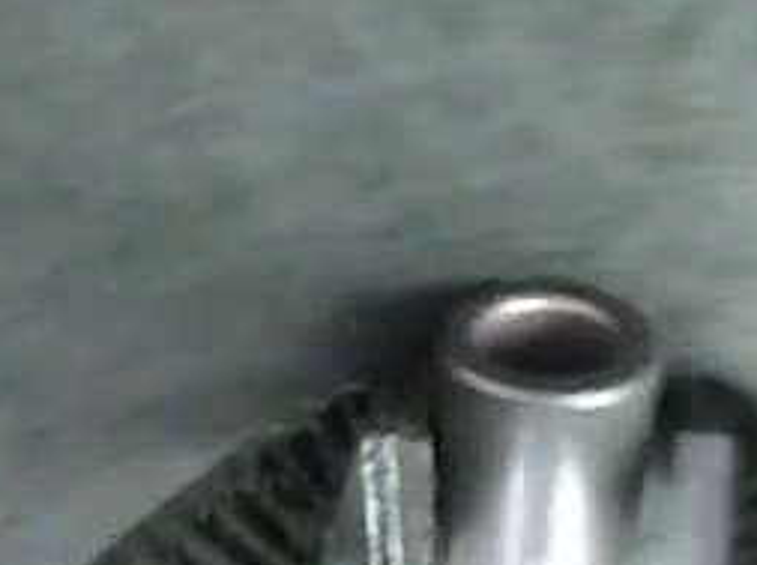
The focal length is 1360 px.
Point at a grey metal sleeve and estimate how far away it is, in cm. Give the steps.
Position in the image: (537, 503)
Endpoints: (439, 498), (636, 509)
Size in the image = sqrt((636 - 439)**2 + (509 - 498)**2) = 197 px
True size ~ 1.8 cm
Depth = focal length * true size / size in the image = 1360 * 1.8 / 197 = 12.4 cm
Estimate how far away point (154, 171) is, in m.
0.125
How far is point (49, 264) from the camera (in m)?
0.129
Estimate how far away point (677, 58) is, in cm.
12.0
